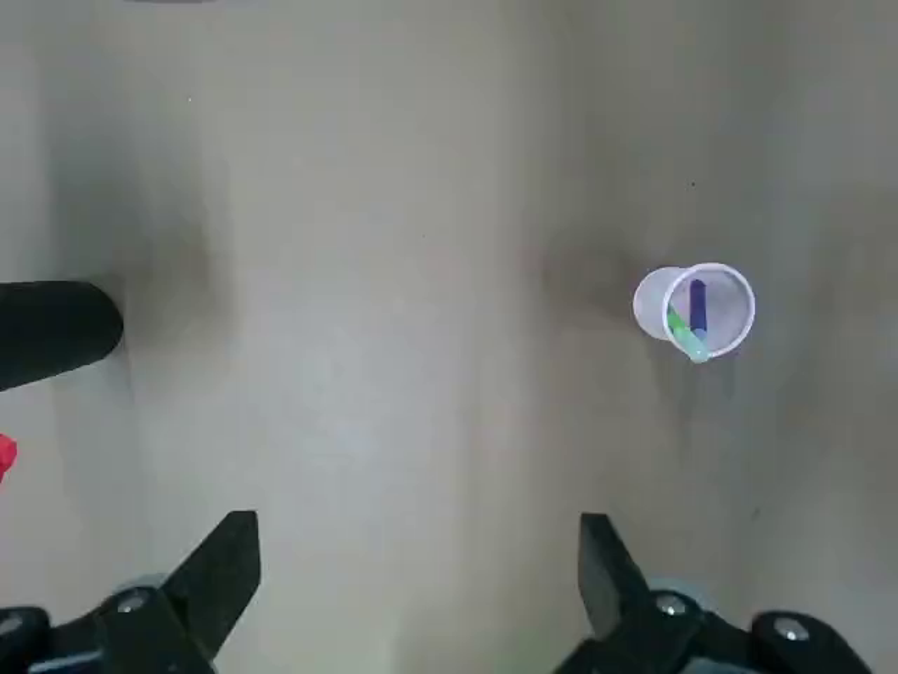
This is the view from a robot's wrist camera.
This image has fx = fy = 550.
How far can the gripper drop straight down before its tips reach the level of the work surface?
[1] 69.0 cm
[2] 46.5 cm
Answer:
2
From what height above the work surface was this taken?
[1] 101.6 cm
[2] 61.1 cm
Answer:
2
